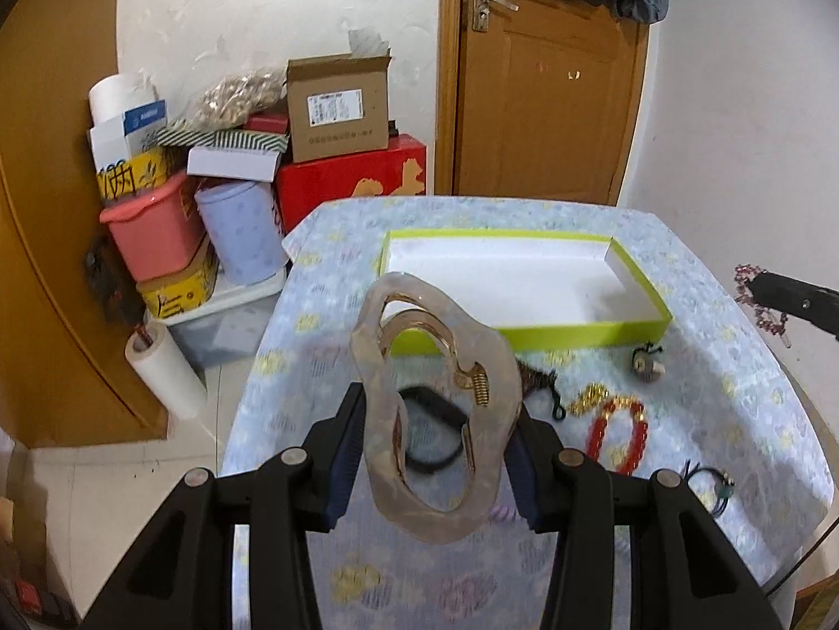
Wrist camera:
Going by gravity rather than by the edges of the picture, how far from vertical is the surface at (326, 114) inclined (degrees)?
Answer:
0
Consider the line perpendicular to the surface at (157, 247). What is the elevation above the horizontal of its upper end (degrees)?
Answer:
5
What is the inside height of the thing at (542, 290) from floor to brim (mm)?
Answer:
30
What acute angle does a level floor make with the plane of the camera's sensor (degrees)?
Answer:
47
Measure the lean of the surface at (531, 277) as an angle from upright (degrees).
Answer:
88
